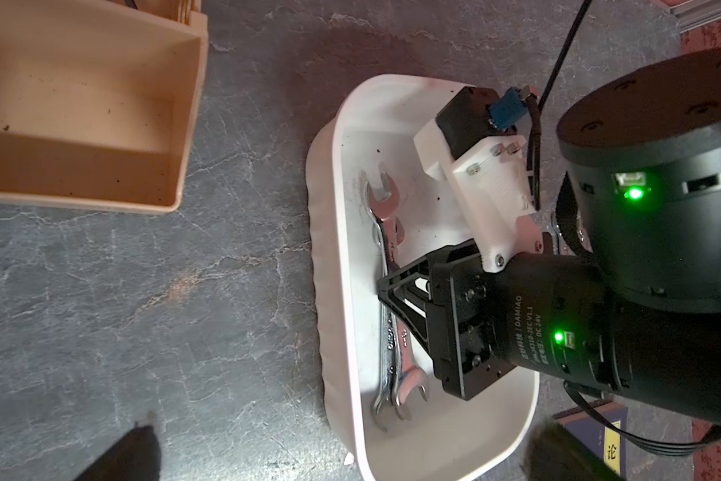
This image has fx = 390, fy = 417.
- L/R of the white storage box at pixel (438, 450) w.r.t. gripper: Right
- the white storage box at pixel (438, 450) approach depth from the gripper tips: 11.4 cm
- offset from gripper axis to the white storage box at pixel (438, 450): Right by 6.7 cm, down by 16.9 cm
